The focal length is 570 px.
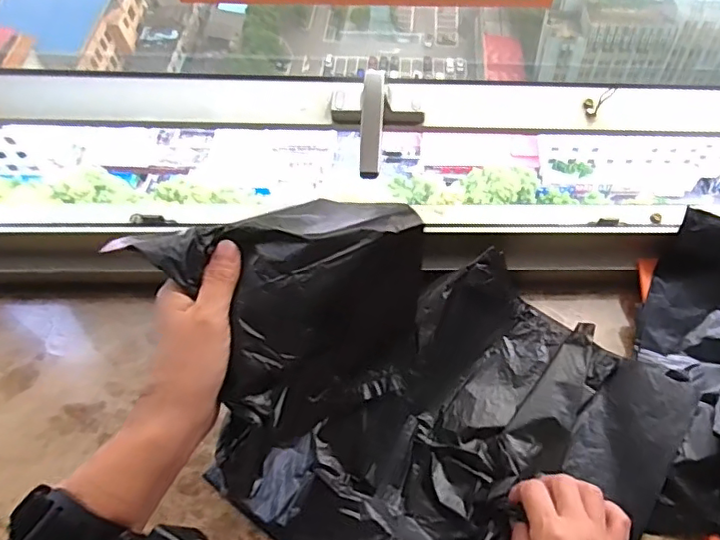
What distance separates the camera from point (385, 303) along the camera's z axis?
0.41 metres

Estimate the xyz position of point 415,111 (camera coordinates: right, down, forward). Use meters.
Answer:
(0.058, -0.160, 0.556)

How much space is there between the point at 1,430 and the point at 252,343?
0.28m

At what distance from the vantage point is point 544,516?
383 millimetres

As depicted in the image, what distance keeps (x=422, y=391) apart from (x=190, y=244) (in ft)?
0.73

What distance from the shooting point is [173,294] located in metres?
0.36

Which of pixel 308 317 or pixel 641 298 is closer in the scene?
pixel 308 317

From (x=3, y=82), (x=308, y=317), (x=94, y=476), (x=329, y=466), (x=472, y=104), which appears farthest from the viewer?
(x=3, y=82)

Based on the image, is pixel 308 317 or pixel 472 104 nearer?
pixel 308 317

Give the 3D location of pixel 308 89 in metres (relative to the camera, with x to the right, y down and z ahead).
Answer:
(-0.049, -0.183, 0.573)

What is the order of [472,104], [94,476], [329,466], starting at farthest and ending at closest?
[472,104]
[329,466]
[94,476]

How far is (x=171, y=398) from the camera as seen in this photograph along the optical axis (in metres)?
0.34

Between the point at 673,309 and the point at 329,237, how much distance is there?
33.4 centimetres

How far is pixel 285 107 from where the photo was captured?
1.914ft

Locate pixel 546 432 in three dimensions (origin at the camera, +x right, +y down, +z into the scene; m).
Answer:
(0.154, 0.132, 0.458)

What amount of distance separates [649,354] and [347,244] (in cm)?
29.5

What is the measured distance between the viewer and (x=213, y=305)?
356mm

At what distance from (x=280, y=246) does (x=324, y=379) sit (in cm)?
10.7

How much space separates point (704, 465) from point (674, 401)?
5.0 cm

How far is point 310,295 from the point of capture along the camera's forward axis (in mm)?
365

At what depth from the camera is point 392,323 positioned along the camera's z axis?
1.429ft

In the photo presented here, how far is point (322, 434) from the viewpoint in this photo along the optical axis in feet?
1.45
